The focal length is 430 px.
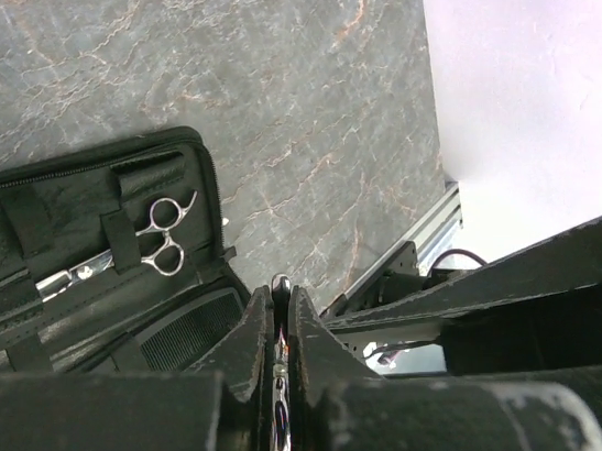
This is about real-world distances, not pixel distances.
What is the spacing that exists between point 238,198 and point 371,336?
225mm

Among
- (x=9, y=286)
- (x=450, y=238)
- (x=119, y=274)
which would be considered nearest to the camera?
(x=9, y=286)

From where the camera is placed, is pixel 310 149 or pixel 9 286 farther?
pixel 310 149

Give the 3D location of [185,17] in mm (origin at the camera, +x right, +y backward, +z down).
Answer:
(-86, -323, -156)

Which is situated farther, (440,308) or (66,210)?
(66,210)

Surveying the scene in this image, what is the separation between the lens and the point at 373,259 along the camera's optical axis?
1.843 ft

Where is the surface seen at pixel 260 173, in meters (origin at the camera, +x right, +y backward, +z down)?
(-0.037, -0.393, -0.047)

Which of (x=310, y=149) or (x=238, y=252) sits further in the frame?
(x=310, y=149)

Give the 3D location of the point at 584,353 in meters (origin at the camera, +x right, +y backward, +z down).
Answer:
(0.099, -0.150, 0.045)

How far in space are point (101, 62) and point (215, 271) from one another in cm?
16.7

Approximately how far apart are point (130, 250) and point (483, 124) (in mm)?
607

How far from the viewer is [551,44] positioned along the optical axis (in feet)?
1.98

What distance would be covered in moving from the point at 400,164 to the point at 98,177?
434 mm

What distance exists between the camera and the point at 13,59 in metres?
0.24

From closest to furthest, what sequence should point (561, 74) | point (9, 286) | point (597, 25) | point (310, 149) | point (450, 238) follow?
point (9, 286)
point (310, 149)
point (597, 25)
point (561, 74)
point (450, 238)

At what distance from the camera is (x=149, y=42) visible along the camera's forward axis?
30.1 centimetres

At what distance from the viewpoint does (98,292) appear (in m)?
0.27

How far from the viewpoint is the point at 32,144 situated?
246 mm

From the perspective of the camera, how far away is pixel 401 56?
1.938 feet

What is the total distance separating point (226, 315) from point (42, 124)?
18.3 centimetres

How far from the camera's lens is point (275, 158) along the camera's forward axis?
408mm

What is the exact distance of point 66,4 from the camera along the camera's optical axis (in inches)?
10.16

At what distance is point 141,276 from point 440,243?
55.8 cm
